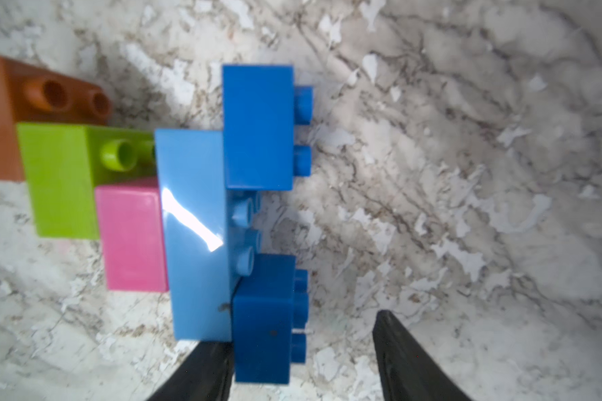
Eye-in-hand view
[request] How far apart sideways are the gripper tips and the lego located at 128,203, and in what direction? Roughly is fine.
[reply] 5 centimeters left
[request] To point the jaws dead-on at the lime green brick located at 74,158, how much should they move horizontally and vertically in the gripper frame? Roughly is fine.
[reply] 6 centimeters left / 7 centimeters up
[request] For this image, determine the depth of the lego located at 128,203. Roughly is fine.
[reply] 7 centimeters
[request] Could you tell me how far to the left or right the blue brick located at 270,297 is from the fingers? Roughly is fine.
[reply] 1 centimeter left
[request] How much distance separates the camera from the blue brick located at 270,297? Roughly is fine.
[reply] 7 centimeters
[request] If I want the jaws centered on the lego located at 128,203 vertically in the wrist view, how far up or down do I go? Roughly is fine.
[reply] 6 centimeters up
